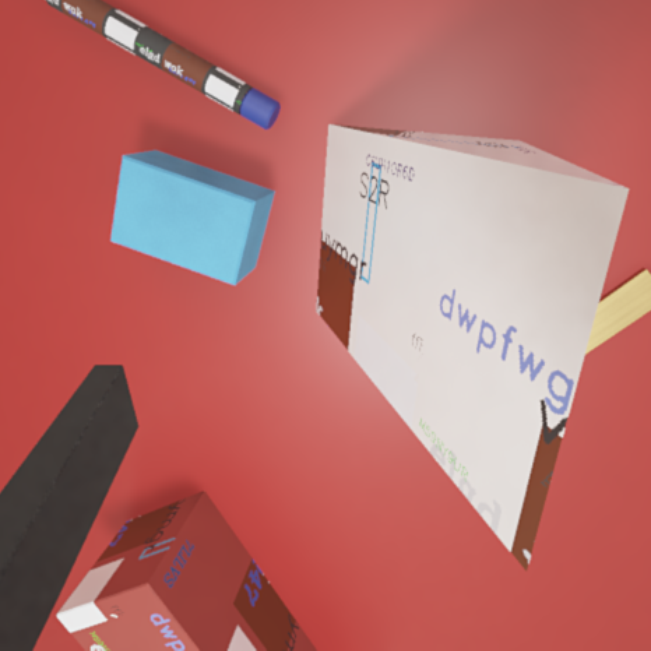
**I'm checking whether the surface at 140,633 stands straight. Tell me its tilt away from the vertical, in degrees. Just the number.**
90

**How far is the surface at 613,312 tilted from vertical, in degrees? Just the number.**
90

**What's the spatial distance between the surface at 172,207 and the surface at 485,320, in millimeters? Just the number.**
163

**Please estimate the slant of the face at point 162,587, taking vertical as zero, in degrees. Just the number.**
1

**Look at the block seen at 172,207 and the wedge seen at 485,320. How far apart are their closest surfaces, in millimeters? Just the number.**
24

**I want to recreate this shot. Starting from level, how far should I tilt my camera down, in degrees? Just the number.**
66

